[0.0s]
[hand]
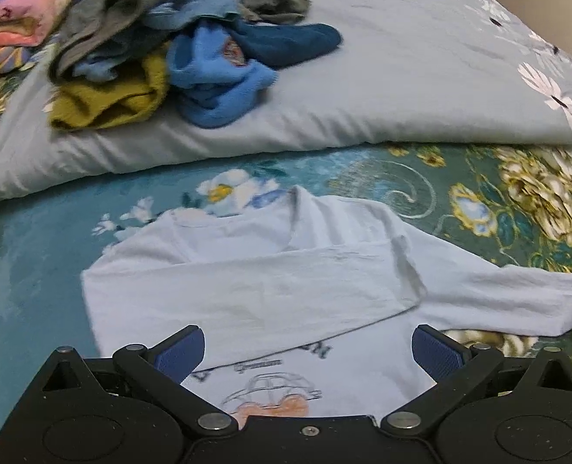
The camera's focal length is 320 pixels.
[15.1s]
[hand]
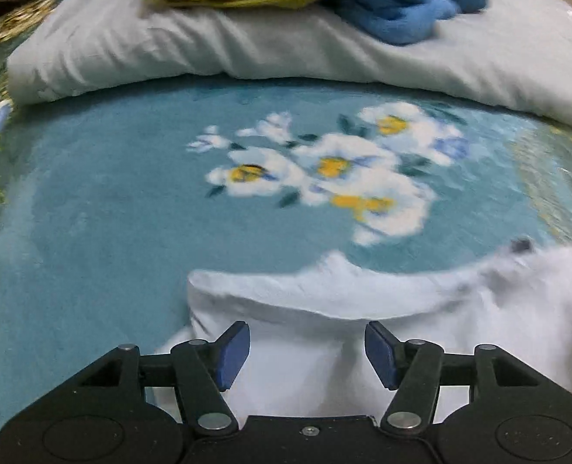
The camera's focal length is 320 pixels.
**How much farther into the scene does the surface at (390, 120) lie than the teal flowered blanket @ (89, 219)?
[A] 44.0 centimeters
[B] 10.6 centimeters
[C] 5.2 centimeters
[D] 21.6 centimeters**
C

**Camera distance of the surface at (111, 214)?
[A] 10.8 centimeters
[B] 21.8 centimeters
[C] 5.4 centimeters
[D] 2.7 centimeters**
B

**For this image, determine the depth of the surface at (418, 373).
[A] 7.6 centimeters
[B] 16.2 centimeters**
A

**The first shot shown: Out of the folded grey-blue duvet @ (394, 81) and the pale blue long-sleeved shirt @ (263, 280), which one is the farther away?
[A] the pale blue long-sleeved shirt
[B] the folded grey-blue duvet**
B

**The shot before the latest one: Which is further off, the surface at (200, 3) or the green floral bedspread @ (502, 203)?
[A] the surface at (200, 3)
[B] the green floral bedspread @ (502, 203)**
B

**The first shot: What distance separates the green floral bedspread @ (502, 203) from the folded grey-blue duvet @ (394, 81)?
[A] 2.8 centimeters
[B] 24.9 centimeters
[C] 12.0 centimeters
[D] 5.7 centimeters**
B

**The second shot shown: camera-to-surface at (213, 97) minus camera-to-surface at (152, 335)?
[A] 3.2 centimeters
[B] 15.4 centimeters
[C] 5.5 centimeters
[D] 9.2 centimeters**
D

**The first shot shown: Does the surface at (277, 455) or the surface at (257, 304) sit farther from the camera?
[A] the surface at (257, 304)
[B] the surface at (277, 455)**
A

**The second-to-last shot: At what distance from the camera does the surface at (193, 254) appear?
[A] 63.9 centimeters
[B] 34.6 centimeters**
B

